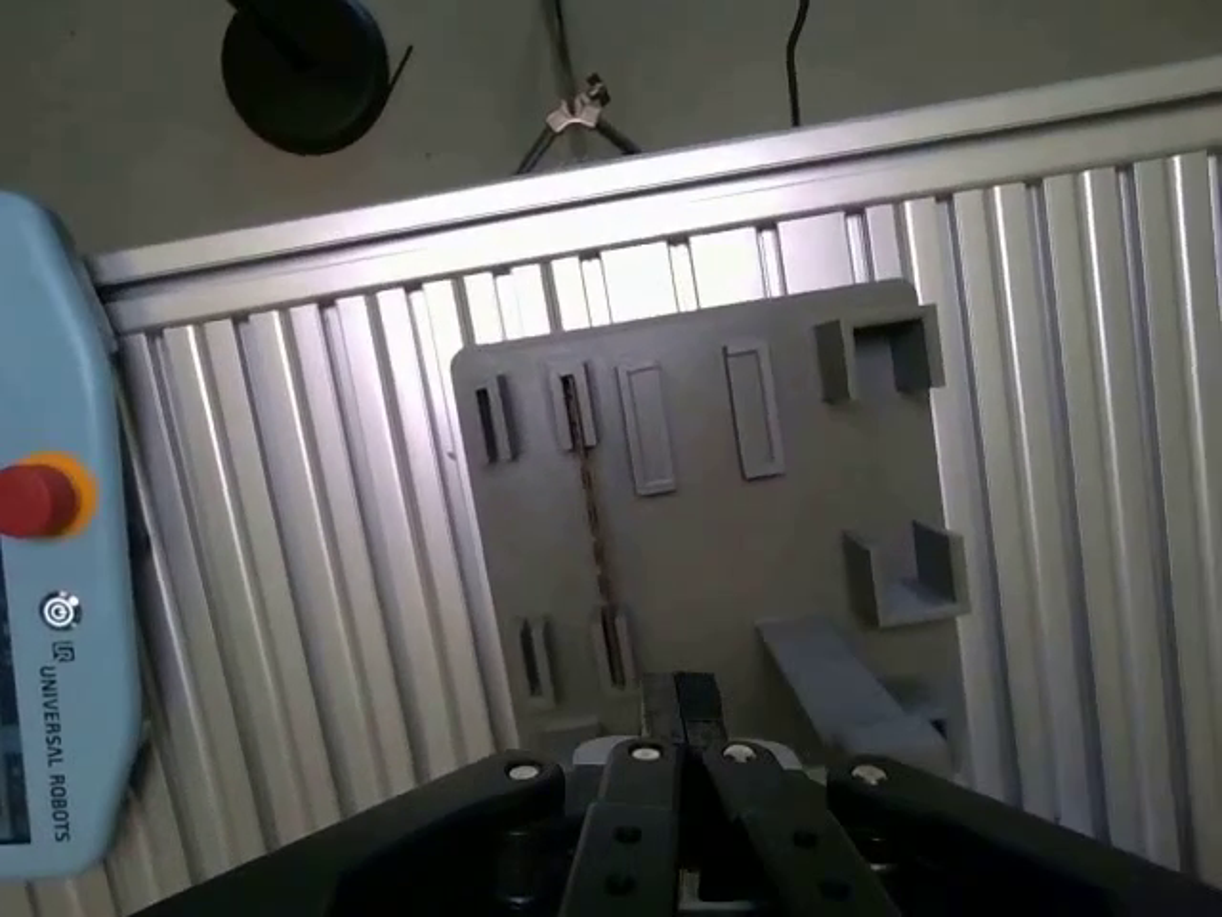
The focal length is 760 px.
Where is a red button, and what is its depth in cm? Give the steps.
Position in the image: (41, 505)
Opposite edges: (40, 465), (40, 537)
Apparent span = 537 - 465 = 72 px
Physical span ≈ 2.9 cm
Distance = focal length * physical span / apparent span = 760 * 2.9 / 72 = 30.6 cm
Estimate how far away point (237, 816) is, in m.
0.36
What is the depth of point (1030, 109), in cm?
32.4
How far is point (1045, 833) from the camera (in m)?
0.09
